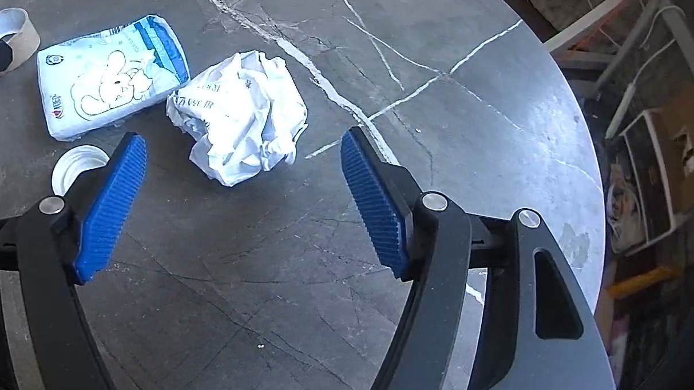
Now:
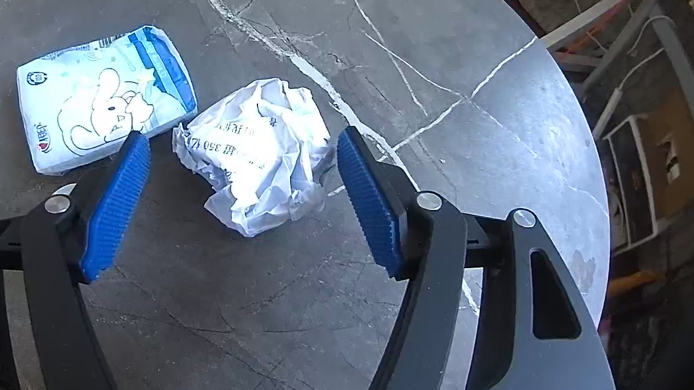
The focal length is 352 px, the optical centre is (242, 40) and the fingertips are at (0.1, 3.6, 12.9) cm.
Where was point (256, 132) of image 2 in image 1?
[232, 91]
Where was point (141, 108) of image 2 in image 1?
[142, 81]
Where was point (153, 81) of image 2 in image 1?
[153, 59]
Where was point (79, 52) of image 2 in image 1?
[92, 39]
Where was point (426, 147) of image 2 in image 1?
[402, 117]
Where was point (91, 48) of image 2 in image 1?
[102, 36]
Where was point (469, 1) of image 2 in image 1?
out of view
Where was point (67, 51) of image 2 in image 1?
[81, 38]
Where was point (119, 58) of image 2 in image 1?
[125, 41]
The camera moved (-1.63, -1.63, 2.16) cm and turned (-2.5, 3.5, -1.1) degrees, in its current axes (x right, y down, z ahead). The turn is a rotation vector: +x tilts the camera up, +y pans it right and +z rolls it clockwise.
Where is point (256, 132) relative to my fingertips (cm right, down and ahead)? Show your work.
In image 1: (232, 91)
Lens distortion: small
With the camera's turn undone = (232, 91) rotated by (2.5, -3.5, 1.1) degrees = (210, 75)
Disparity in y = 75 - 132 = -57 px
Pixels from centre = 75 - 40 = 35 px
Depth = (focal length * move down - pixels from centre * move ahead) / disparity = (352 * (-1.63) - 35 * 2.16) / (-57) = (-573.76 - 75.6) / (-57) = -649.36 / (-57) = 11.4 cm
Right of the camera = (x - centre x) * depth / focal length = (256 - 242) * 11.4 / 352 = 0.5 cm
Down from the camera = (y - centre y) * depth / focal length = (132 - 40) * 11.4 / 352 = 3.0 cm
From the fingertips = (right, down, depth) - fingertips = (0.5, 3.0, 11.4) - (0.1, 3.6, 12.9) = (0.4, -0.6, -1.5) cm
Is that point where the fingertips would close? yes
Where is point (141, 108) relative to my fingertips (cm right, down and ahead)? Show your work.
In image 1: (142, 81)
Lens distortion: small
With the camera's turn undone = (142, 81) rotated by (2.5, -3.5, 1.1) degrees = (118, 64)
Disparity in y = 64 - 108 = -44 px
Pixels from centre = 64 - 40 = 24 px
Depth = (focal length * move down - pixels from centre * move ahead) / disparity = (352 * (-1.63) - 24 * 2.16) / (-44) = (-573.76 - 51.84) / (-44) = -625.6 / (-44) = 14.2 cm
Right of the camera: about -4.3 cm
Down from the camera: about 2.9 cm
From the fingertips = (right, down, depth) - fingertips = (-4.3, 2.9, 14.2) - (0.1, 3.6, 12.9) = (-4.4, -0.7, 1.3) cm
Is that point where the fingertips would close? maybe
